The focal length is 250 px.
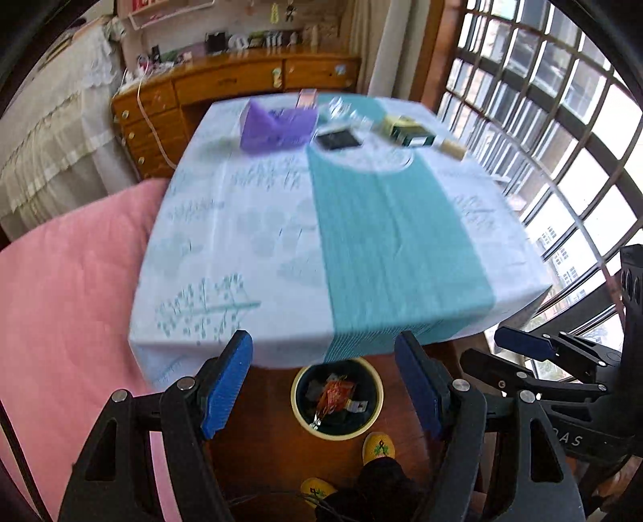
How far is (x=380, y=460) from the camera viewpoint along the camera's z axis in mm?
617

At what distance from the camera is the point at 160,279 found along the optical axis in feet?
0.855

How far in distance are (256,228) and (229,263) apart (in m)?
0.059

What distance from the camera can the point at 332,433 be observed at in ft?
1.808

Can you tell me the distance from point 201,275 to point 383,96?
1.068m

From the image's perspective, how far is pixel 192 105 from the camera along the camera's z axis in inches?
33.62

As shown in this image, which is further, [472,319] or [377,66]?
[377,66]

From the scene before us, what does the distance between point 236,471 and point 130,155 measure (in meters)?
1.539

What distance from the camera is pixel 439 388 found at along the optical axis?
0.071m

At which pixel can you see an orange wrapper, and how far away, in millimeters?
(334, 396), 681 millimeters

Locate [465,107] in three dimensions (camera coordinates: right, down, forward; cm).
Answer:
(51.9, -58.6, 62.6)

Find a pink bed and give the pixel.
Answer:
(60, 289)

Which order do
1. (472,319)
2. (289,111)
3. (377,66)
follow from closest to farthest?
(472,319), (289,111), (377,66)

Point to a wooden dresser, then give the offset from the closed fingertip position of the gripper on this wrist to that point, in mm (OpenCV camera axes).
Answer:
(224,83), offset (-412, -845, 650)

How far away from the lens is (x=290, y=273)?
276 mm

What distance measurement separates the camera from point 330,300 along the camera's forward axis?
0.863ft

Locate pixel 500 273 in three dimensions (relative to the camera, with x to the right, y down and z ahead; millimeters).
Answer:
(268, 4, 297)

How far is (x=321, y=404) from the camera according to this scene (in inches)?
26.52

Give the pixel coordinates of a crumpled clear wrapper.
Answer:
[341,107]

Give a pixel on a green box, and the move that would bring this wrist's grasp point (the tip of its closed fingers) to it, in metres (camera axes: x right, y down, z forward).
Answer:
(410,131), offset (0.184, -0.320, 0.294)

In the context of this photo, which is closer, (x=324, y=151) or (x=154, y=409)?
(x=154, y=409)

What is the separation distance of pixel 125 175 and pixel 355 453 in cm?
169.9

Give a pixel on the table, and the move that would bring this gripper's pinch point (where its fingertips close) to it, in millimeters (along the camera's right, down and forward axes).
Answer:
[257,241], offset (-77, -71, 166)
